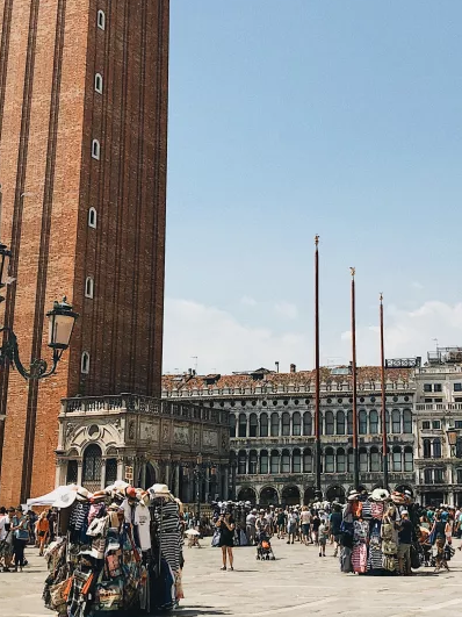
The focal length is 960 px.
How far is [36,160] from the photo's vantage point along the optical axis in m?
46.5

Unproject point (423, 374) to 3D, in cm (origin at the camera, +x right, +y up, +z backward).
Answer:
(1463, -502, -7286)

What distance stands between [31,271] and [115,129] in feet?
28.4

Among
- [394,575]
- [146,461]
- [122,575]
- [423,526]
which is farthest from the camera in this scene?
[146,461]

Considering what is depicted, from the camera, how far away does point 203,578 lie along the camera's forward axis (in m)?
24.1

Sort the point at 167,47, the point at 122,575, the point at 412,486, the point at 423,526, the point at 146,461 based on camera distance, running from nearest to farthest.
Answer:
the point at 122,575
the point at 423,526
the point at 146,461
the point at 167,47
the point at 412,486

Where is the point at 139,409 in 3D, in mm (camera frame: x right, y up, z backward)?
(-3899, -4316, -42397)

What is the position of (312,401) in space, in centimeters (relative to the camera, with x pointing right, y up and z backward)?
(624, -699, -7333)

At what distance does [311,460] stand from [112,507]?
2348 inches

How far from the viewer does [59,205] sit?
45498 millimetres

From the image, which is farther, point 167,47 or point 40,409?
point 167,47

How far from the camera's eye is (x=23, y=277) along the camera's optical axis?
45.3 metres

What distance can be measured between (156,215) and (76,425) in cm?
1396

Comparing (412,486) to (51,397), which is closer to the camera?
(51,397)

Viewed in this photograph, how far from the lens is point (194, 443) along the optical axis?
154 ft

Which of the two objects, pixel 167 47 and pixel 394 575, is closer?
pixel 394 575

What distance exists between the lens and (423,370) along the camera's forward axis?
73083 mm

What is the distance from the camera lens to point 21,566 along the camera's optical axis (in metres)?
27.3

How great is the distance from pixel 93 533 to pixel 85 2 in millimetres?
37020

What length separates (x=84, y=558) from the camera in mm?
15521

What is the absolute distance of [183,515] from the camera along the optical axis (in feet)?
137

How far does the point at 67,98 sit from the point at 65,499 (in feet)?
109

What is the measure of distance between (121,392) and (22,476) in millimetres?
6232
